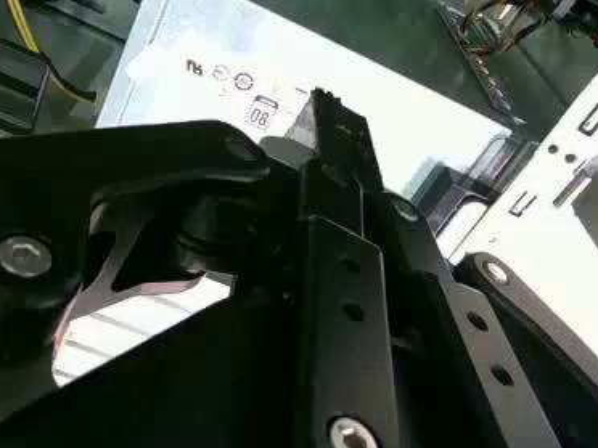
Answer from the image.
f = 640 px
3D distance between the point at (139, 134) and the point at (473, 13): 9 inches
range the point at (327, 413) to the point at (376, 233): 2 inches
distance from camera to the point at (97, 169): 4 inches
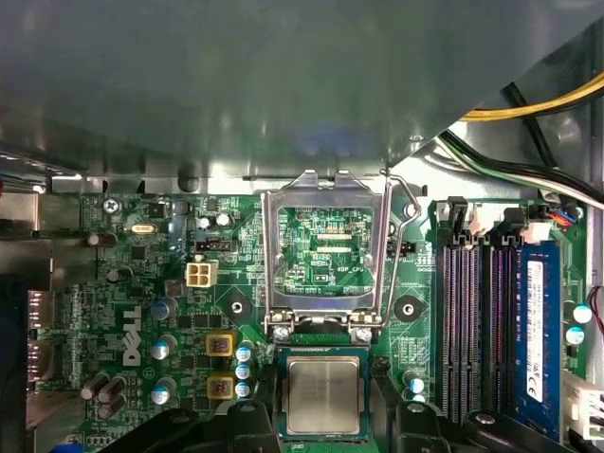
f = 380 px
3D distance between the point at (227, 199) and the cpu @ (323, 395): 4 inches
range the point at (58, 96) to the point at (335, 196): 4 inches
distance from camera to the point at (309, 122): 3 inches
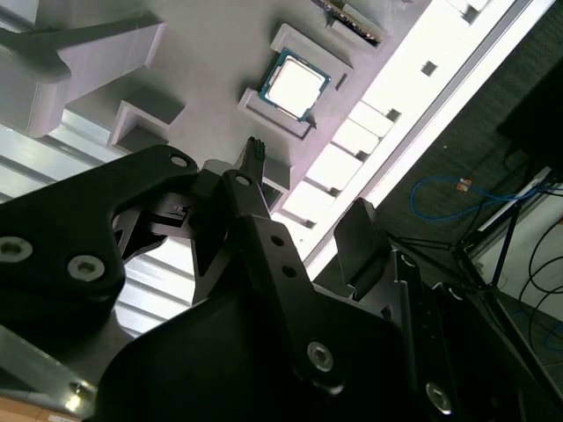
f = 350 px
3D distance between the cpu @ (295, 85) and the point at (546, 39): 45 inches
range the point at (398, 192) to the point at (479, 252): 14 inches
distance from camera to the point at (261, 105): 10 inches
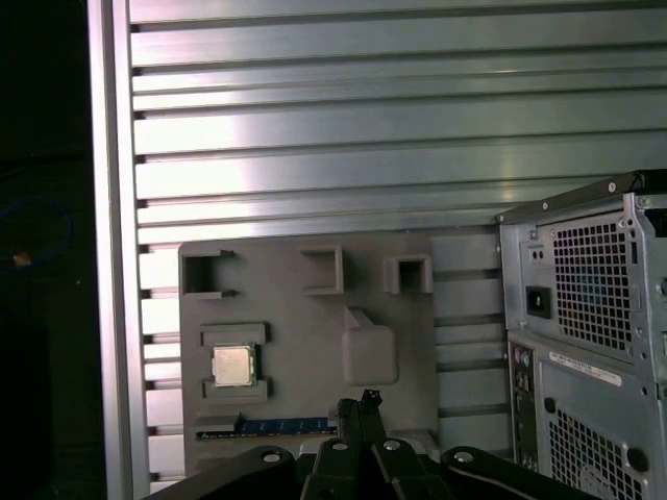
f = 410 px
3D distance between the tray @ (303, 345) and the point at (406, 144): 8 inches
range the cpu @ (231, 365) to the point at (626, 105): 16 inches
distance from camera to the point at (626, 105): 15 inches
